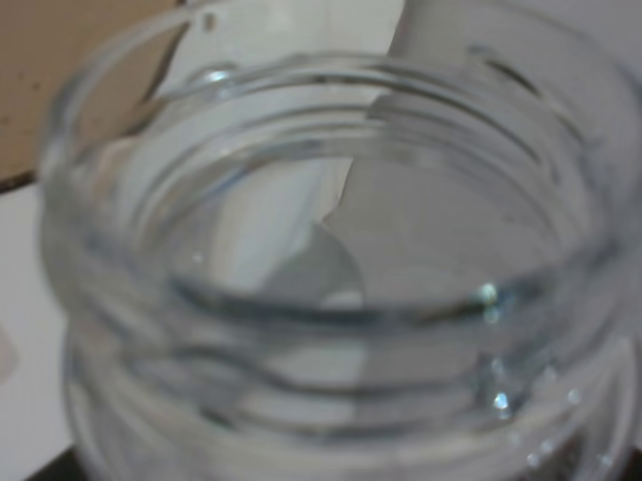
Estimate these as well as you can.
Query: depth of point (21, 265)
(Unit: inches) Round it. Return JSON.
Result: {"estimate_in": 9}
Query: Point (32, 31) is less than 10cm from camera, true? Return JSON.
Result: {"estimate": false}
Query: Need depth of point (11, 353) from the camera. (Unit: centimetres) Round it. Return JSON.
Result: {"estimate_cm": 23}
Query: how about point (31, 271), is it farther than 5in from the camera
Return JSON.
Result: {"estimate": true}
